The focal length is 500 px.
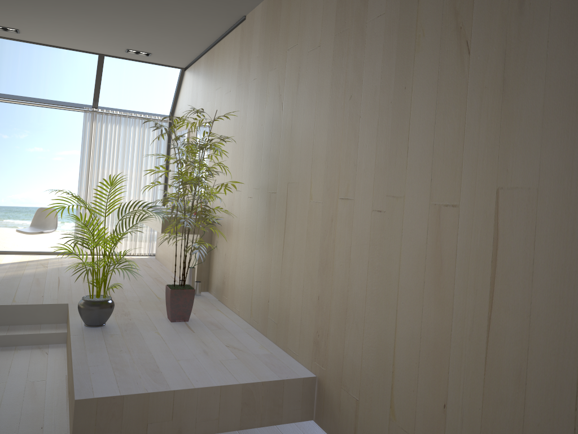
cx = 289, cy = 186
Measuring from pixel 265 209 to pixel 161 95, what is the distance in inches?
565

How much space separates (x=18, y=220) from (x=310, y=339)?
15453 mm

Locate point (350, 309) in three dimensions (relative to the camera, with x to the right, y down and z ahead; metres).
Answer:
(0.34, 0.68, 2.75)

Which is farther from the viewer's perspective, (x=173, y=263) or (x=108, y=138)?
(x=108, y=138)

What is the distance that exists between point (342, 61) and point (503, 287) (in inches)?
67.2

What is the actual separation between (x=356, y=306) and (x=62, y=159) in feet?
51.9

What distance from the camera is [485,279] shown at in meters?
1.91

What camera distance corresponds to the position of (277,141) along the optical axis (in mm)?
3842

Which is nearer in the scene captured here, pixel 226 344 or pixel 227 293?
pixel 226 344

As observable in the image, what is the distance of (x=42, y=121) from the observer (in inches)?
635

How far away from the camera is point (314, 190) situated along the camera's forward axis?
323 centimetres

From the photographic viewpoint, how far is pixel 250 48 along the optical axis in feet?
15.0

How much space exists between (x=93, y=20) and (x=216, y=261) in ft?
9.26

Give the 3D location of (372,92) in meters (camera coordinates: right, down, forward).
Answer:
(0.45, -0.51, 2.70)

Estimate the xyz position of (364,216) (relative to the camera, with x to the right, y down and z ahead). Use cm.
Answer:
(41, 16, 269)

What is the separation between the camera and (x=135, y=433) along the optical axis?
102 inches

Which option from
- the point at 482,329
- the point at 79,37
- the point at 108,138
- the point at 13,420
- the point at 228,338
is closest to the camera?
the point at 482,329

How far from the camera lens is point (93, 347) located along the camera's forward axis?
10.7 ft

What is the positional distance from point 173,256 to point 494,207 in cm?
501

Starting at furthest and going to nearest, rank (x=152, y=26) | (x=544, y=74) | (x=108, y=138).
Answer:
(x=108, y=138), (x=152, y=26), (x=544, y=74)

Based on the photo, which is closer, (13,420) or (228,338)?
(13,420)

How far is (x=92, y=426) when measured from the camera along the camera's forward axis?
2499 mm

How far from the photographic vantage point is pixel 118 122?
286 inches
